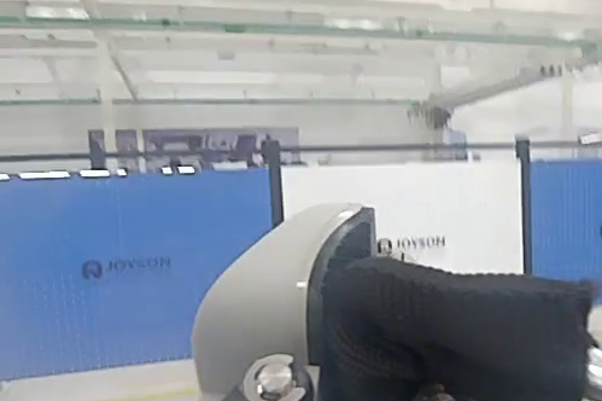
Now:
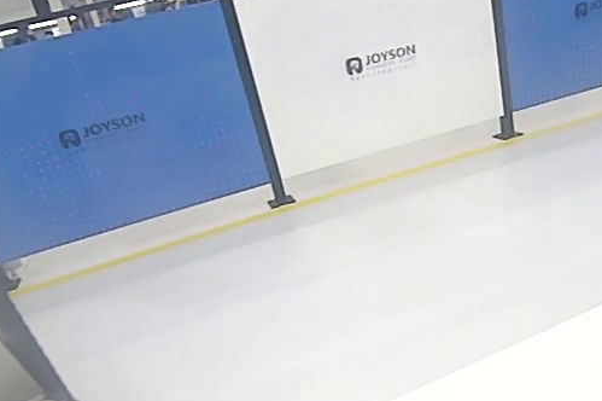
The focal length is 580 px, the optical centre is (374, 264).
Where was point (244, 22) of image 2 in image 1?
[286, 191]
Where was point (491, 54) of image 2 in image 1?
[516, 259]
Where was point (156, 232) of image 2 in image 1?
[151, 380]
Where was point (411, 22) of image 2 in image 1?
[443, 217]
